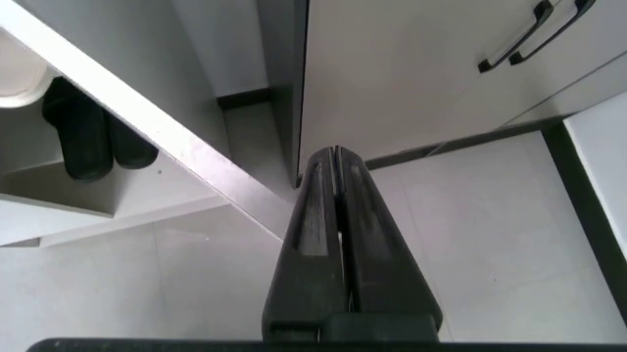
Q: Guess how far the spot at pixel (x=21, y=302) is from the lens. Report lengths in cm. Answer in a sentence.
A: In camera coordinates, the spot at pixel (x=21, y=302) has a depth of 91.7 centimetres.
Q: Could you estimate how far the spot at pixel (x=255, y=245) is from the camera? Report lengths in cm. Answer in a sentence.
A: The range from the camera to the spot at pixel (x=255, y=245) is 101.6 centimetres.
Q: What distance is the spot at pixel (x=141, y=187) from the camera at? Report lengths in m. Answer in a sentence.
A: The spot at pixel (x=141, y=187) has a depth from the camera of 0.818 metres.
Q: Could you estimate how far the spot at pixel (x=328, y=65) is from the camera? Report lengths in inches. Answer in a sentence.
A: Measured from the camera, the spot at pixel (x=328, y=65) is 12.5 inches away.
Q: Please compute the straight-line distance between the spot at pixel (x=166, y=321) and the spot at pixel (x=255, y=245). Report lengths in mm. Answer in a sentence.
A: Between the spot at pixel (x=166, y=321) and the spot at pixel (x=255, y=245), the distance is 342 millimetres.
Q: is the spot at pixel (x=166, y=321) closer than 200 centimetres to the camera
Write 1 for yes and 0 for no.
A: 1
